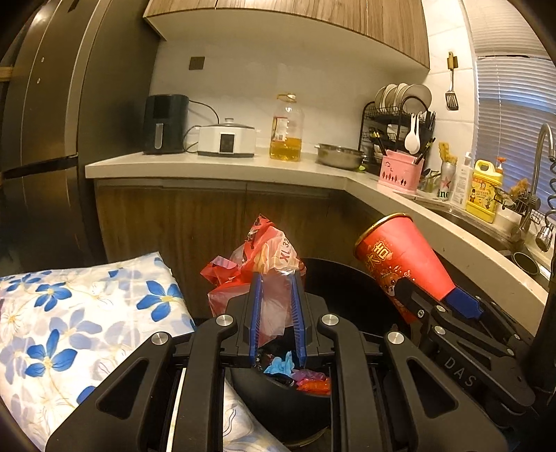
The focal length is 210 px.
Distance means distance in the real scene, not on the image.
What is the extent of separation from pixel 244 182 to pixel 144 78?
0.926 meters

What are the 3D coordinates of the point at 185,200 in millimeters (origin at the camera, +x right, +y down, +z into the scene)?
(-310, -94, 685)

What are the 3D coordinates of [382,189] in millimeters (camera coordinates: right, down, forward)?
(323, -117, 591)

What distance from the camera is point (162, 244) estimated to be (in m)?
0.734

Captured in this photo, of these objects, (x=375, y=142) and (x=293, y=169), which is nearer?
(x=293, y=169)

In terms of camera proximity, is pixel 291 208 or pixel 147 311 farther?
pixel 291 208

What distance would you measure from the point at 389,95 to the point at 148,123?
1209 millimetres

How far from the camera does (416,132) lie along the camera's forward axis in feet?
2.514

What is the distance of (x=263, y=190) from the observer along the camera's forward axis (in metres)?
0.715

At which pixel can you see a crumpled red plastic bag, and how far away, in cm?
(264, 257), 13.5 cm

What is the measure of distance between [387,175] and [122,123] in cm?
119.5

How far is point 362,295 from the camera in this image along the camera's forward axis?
305 mm

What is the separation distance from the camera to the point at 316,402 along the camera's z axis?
0.128 metres

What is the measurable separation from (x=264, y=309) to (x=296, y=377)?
28.2 centimetres

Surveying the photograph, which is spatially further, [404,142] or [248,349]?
[404,142]

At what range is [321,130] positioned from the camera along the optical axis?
3.870ft

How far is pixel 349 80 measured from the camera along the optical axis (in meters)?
1.062

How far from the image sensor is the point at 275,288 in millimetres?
126
